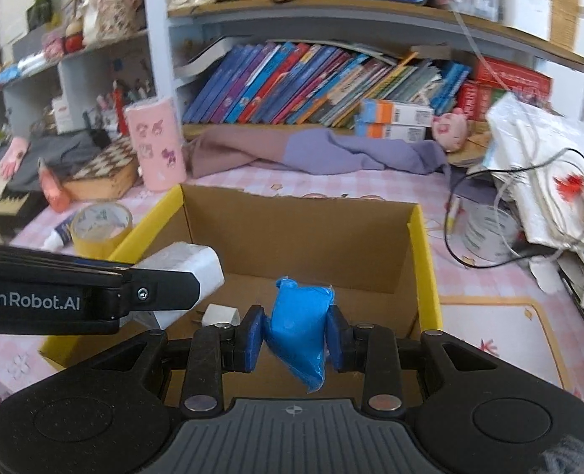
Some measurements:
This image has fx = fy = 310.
**Note to self: check how much farther the surface at x=506, y=145 is from the camera than the surface at x=375, y=251. I need it in centimetres. Leave out the unit.**
9.2

**5 centimetres — is the surface at x=168, y=359 closer than that to the camera?**
nope

**The surface at x=331, y=471 is how far from the camera? I need it in centimetres. Leave out the unit.**
4.0

**How far away from the viewer does the surface at x=155, y=347 sit? I need it in centimetres. Leave out the unit.**
7.7

**Which is nearer to us in this shot, the surface at x=547, y=180 or the surface at x=218, y=63?**
surface at x=547, y=180

